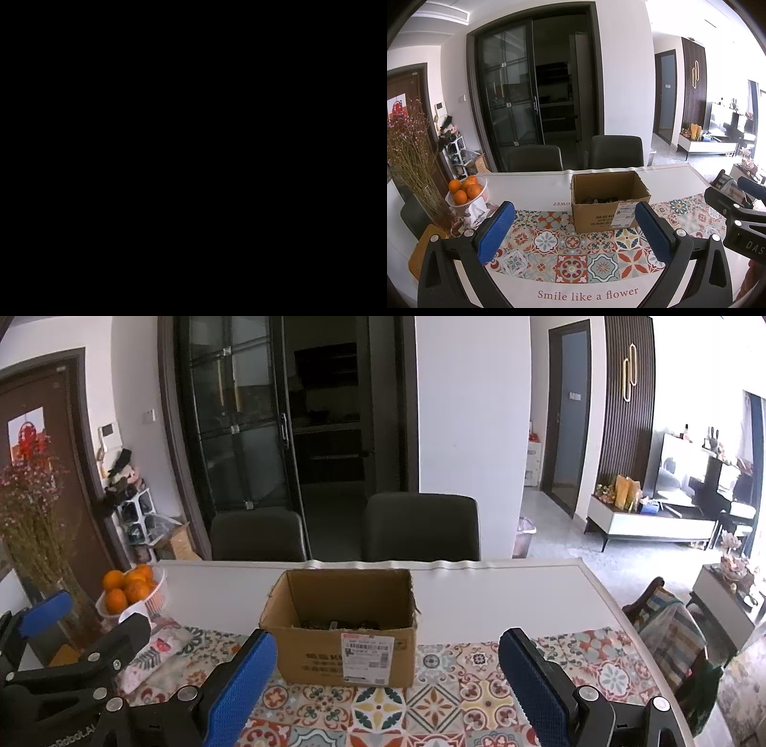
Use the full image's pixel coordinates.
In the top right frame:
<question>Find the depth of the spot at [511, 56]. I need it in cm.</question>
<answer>123.1 centimetres</answer>
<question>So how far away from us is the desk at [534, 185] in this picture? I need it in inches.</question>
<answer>28.4 inches</answer>
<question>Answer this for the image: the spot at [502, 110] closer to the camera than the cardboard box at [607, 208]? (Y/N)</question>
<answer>N</answer>
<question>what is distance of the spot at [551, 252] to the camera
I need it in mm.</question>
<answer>401 millimetres</answer>
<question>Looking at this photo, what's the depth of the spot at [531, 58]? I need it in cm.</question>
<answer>124.8 centimetres</answer>
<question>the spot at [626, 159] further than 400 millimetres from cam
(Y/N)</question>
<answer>Y</answer>
